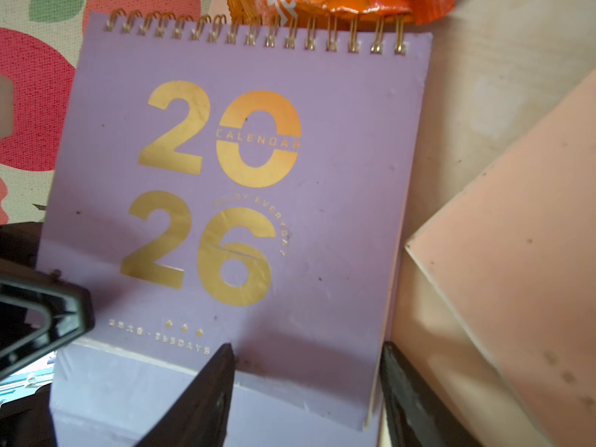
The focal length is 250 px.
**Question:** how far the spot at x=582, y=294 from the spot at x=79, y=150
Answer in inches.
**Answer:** 7.3

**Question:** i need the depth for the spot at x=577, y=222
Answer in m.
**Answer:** 0.062

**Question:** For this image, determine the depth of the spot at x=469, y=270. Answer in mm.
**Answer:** 77

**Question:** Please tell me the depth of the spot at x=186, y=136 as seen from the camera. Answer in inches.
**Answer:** 4.2

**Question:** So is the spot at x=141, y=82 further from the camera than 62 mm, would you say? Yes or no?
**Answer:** Yes

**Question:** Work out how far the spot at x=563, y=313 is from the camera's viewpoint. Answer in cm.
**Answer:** 6.2

